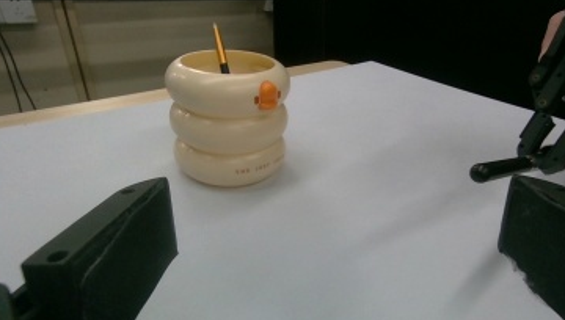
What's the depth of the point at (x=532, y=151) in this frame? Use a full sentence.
Relative to the camera, the point at (x=532, y=151) sits at a depth of 24.6 cm.

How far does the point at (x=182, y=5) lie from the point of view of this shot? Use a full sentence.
The estimated depth of the point at (x=182, y=5) from the camera is 153.2 cm.

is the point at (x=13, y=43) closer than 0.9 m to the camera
No.

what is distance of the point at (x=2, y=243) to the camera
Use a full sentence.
The range from the camera to the point at (x=2, y=243) is 23.6 cm.

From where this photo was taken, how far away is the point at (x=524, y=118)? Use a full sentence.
The z-distance from the camera to the point at (x=524, y=118) is 48.1 cm.

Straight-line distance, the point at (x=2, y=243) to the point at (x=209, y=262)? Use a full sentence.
The segment joining the point at (x=2, y=243) and the point at (x=209, y=262) has a length of 13.8 cm.

